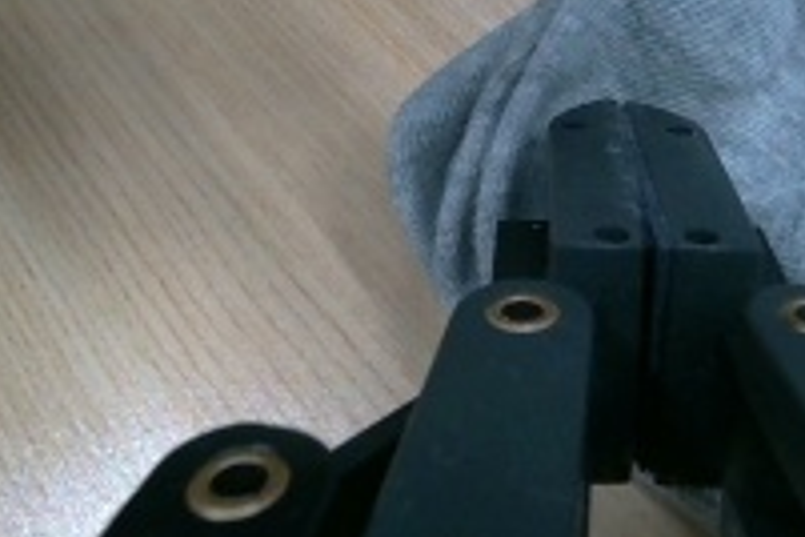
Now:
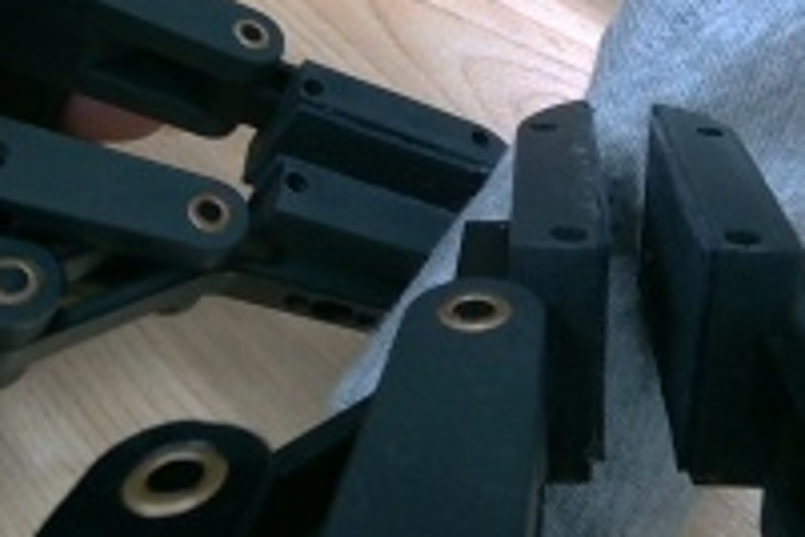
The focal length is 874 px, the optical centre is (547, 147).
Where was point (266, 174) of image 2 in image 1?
moved
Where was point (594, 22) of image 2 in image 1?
out of view
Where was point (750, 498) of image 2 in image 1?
out of view
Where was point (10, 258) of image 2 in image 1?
moved
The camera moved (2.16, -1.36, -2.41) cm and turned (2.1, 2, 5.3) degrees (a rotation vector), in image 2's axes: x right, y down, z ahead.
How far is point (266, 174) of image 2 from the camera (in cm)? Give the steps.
Match in image 1: it moved, so can't triangulate
Estimated depth ≈ 12.5 cm
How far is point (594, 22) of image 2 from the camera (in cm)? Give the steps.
Match in image 1: out of view, so can't triangulate
Estimated depth ≈ 18.3 cm
